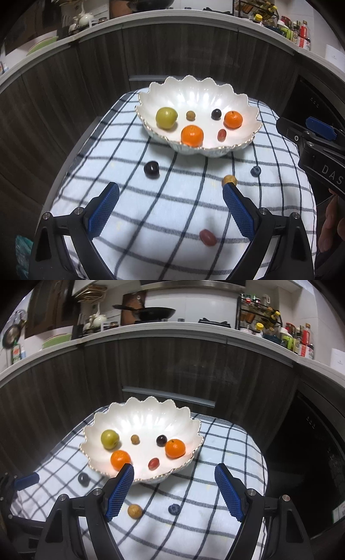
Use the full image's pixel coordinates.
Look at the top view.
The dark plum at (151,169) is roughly 3 centimeters across.
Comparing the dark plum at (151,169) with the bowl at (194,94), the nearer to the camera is the dark plum.
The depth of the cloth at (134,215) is 18 centimeters.
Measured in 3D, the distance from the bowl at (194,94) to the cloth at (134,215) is 35 centimeters.
